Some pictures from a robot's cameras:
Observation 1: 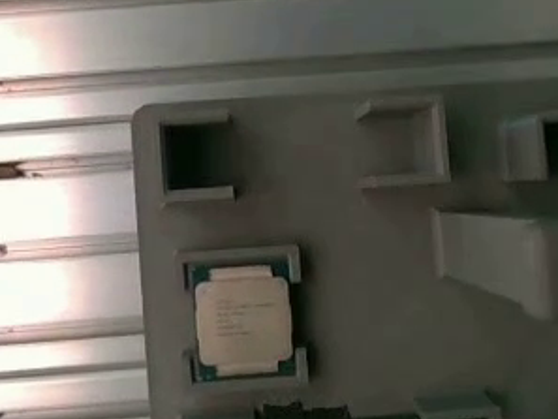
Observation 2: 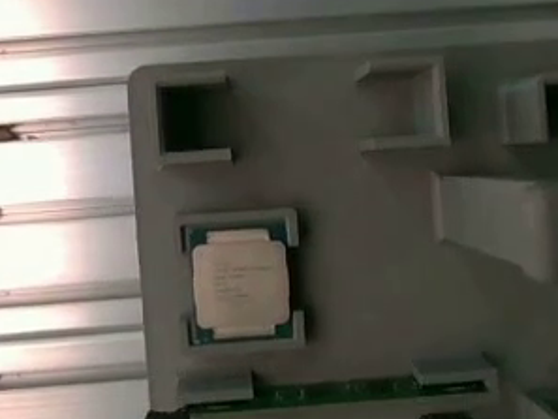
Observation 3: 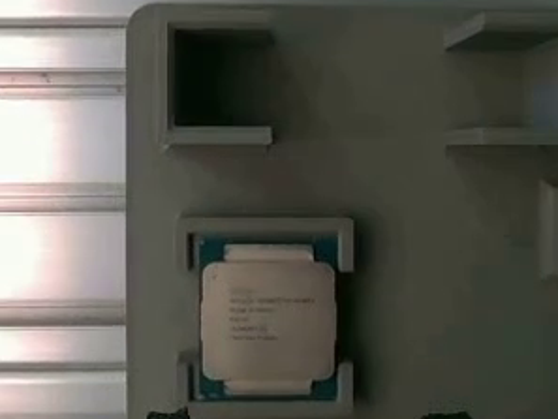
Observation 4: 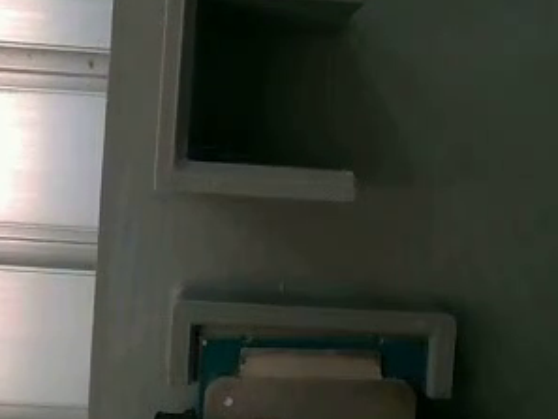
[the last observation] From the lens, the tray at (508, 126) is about 16.1 cm away.
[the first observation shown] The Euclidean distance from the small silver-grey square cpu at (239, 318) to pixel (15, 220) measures 11.8 cm.
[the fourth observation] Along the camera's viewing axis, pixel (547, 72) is 16.1 cm out.
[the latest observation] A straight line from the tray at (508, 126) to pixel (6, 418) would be 12.8 cm long.
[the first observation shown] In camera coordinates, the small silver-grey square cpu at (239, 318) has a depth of 34.1 cm.
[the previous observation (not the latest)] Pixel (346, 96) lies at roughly 24.9 cm from the camera.
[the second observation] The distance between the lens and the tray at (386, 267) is 35.7 cm.
